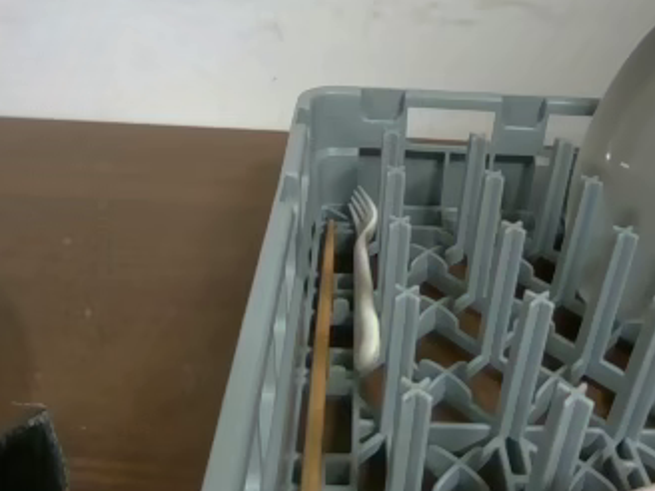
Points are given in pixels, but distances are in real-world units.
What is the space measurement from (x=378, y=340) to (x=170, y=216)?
22.5cm

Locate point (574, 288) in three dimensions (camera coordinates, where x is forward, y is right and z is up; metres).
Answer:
(0.378, 0.147, -0.025)

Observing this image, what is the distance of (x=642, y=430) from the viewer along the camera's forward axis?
285 millimetres

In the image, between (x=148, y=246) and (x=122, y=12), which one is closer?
(x=148, y=246)

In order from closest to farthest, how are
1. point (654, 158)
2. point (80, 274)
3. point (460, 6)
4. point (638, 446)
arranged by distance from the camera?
point (638, 446), point (654, 158), point (80, 274), point (460, 6)

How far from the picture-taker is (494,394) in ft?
1.056

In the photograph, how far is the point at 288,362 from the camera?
0.273m

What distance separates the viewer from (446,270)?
1.307 ft

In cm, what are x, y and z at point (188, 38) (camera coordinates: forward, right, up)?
(58.3, -12.4, 18.7)

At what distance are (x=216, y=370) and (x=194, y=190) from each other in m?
0.207

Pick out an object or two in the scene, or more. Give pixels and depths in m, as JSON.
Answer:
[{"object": "white fork", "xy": [364, 282], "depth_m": 0.371}]

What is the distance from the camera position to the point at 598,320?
0.324 m

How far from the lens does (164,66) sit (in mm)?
598

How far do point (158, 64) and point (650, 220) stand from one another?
44.3 centimetres

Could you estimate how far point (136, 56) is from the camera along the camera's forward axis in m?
0.594

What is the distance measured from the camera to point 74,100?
62.2 centimetres

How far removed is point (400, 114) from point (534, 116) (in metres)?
0.093
